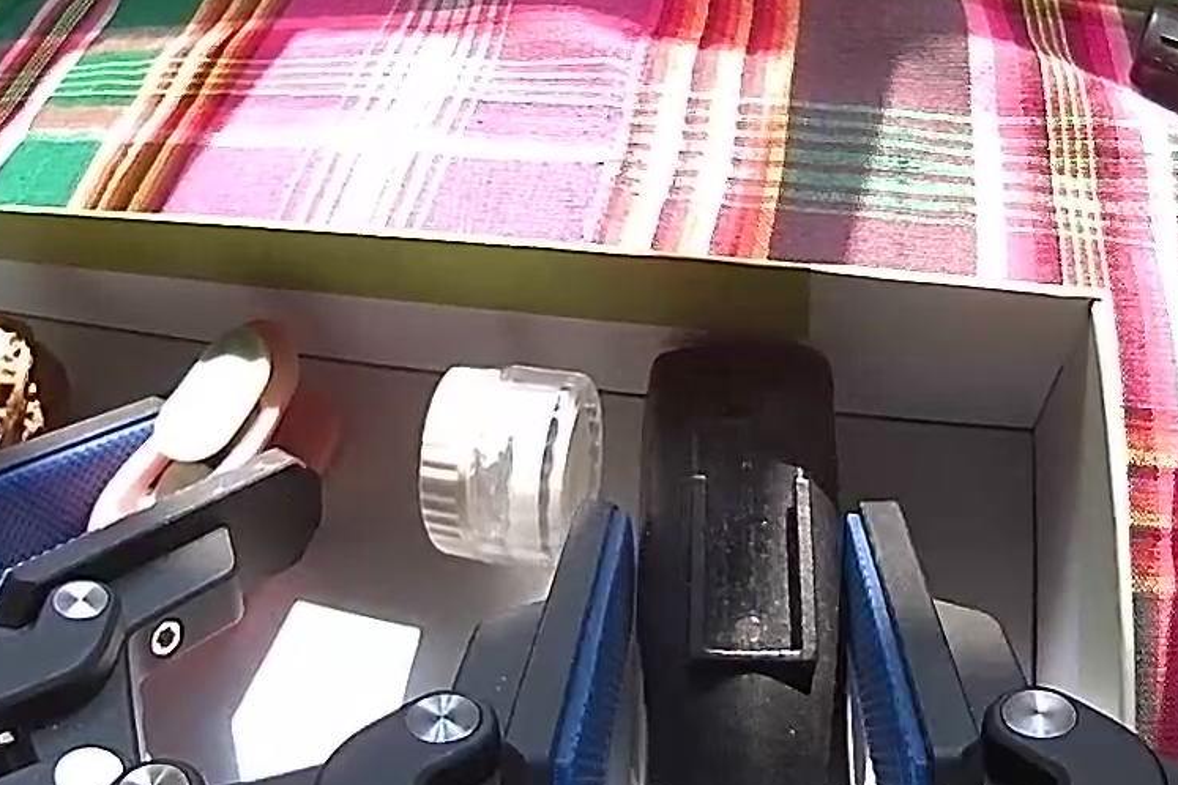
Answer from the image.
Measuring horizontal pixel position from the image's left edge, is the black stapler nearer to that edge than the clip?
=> no
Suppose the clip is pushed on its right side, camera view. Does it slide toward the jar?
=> no
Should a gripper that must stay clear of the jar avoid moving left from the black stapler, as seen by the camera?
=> yes
